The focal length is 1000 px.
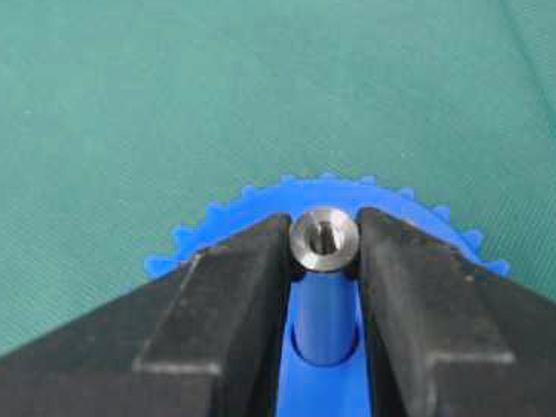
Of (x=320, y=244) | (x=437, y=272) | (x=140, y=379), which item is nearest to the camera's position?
(x=140, y=379)

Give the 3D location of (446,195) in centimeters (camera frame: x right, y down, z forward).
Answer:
(4.3, -0.3, 25.0)

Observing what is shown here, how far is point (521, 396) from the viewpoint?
0.079 metres

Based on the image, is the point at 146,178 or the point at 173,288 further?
the point at 146,178

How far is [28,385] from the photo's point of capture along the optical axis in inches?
3.17

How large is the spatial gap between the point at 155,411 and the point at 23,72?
22.0 centimetres

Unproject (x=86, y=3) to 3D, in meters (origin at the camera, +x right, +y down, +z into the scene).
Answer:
(-0.056, -0.060, 0.293)

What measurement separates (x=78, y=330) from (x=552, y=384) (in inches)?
1.69

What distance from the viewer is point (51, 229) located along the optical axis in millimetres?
254

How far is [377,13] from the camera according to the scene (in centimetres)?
28.3

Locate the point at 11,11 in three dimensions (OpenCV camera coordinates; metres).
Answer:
(-0.078, -0.057, 0.294)

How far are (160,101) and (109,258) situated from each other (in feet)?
0.160

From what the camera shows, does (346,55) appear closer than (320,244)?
No

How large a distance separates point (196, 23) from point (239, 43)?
15mm

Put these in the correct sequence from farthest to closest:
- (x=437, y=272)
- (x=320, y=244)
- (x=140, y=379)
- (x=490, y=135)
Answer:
(x=490, y=135), (x=320, y=244), (x=437, y=272), (x=140, y=379)

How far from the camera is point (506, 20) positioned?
278 millimetres

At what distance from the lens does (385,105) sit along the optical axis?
26.6 centimetres

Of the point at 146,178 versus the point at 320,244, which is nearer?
the point at 320,244

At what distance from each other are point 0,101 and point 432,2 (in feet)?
0.408

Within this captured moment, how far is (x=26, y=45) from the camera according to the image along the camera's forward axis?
0.287 m

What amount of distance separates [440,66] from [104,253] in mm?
103

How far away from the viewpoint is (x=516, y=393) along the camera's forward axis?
0.259 ft

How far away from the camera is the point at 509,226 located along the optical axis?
0.802 feet
